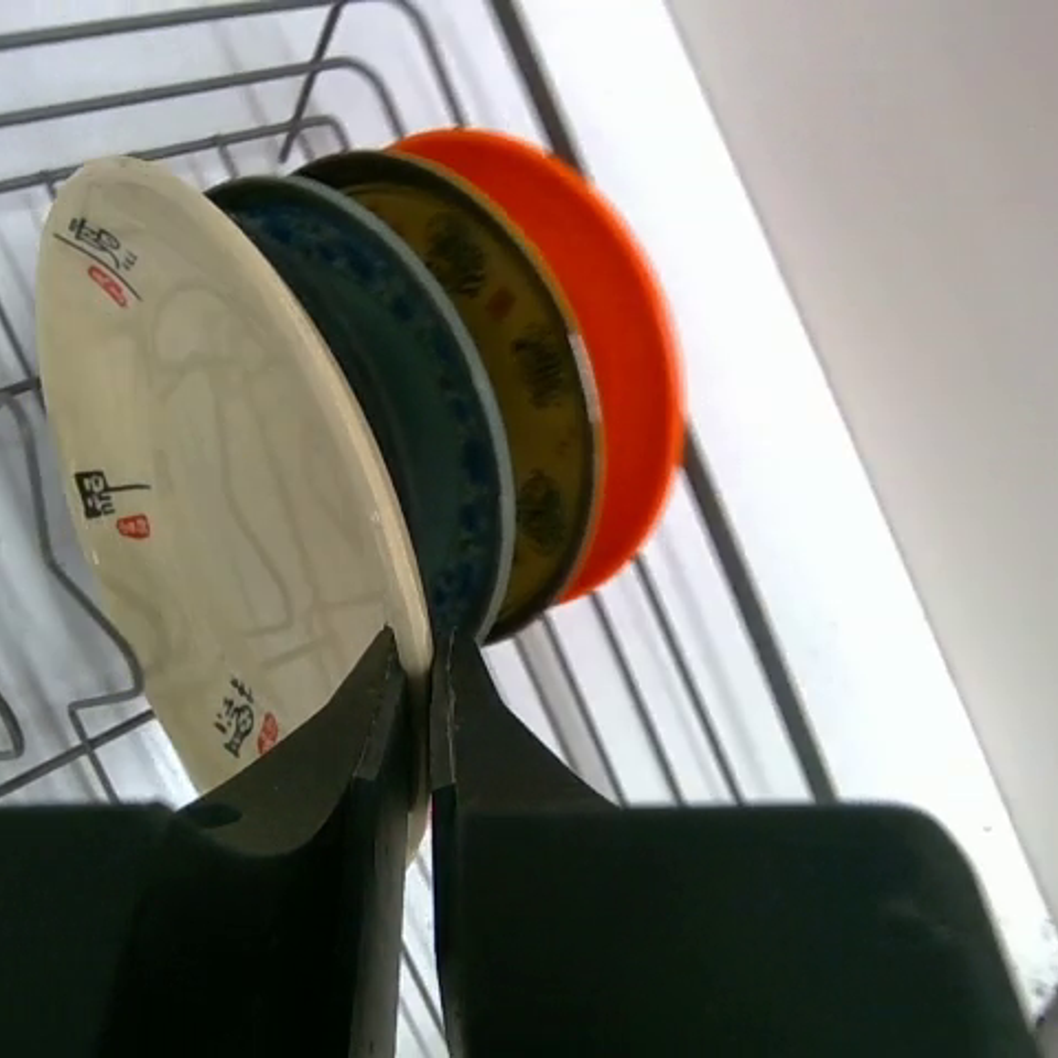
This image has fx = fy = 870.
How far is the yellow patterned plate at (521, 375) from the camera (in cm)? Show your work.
True size ≈ 12.1 cm
Opposite edges: (396, 148), (572, 575)
Apparent size = sqrt((572 - 396)^2 + (575 - 148)^2) = 462 px
Distance from the camera = focal length * true size / apparent size = 870 * 12.1 / 462 = 22.8 cm
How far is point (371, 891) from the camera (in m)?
0.07
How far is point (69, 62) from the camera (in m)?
0.30
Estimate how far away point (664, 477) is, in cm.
23.9
